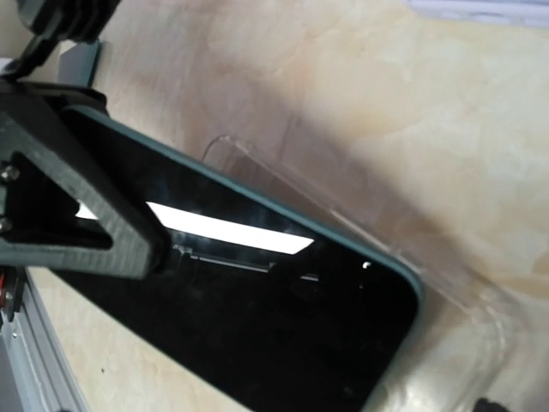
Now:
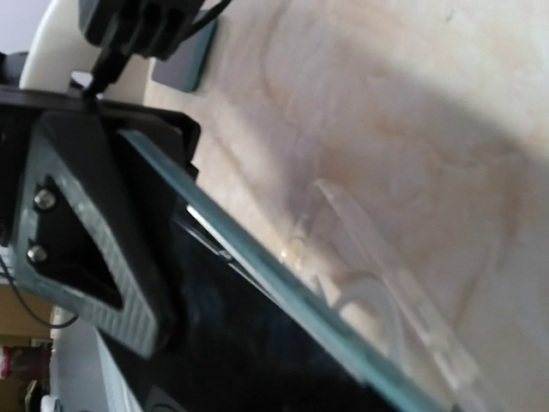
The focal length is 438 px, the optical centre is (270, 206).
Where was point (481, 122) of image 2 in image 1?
[279, 41]
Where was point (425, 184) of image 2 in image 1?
[249, 94]
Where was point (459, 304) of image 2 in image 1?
[279, 159]
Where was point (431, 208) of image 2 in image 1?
[254, 107]
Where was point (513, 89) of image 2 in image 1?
[296, 15]
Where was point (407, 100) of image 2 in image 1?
[235, 47]
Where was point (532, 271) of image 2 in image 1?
[318, 115]
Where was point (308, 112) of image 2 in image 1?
[171, 82]
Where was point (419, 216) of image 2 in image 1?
[247, 116]
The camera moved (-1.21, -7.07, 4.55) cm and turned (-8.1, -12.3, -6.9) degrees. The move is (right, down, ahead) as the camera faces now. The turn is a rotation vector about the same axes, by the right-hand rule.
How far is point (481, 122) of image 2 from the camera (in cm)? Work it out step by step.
Match in image 1: (279, 41)
Lens distortion: too large to triangulate
Estimated depth ≈ 12.8 cm
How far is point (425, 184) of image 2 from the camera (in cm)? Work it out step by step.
Match in image 1: (249, 94)
Lens distortion: too large to triangulate
Estimated depth ≈ 14.3 cm
